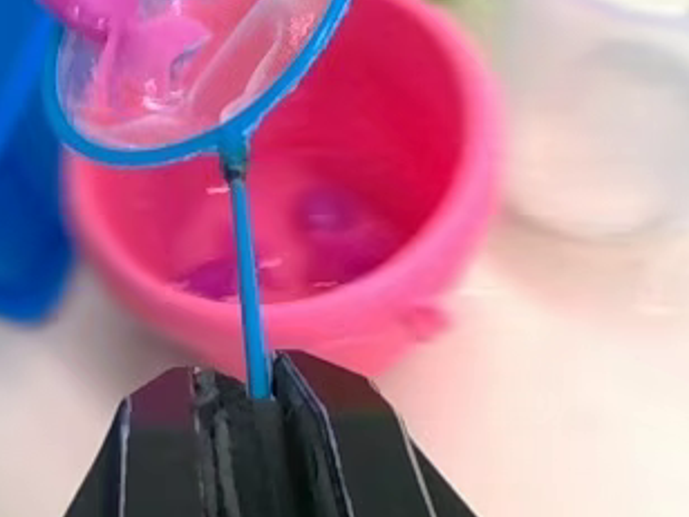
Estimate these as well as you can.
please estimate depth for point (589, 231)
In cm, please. 29.8 cm
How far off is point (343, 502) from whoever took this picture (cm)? 6.4 cm
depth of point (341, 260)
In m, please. 0.275 m
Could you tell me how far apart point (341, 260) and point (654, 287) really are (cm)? 10.2 cm
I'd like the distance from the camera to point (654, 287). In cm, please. 29.8 cm
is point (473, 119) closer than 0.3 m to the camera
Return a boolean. true
